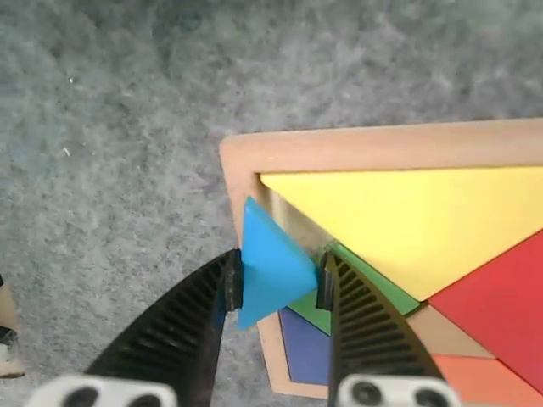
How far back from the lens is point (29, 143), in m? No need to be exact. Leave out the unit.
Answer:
0.15
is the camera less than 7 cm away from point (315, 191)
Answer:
nope
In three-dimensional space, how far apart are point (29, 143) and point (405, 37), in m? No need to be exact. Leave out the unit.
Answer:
0.14
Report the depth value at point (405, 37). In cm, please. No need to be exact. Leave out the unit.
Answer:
11
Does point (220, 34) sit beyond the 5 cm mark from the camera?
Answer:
yep
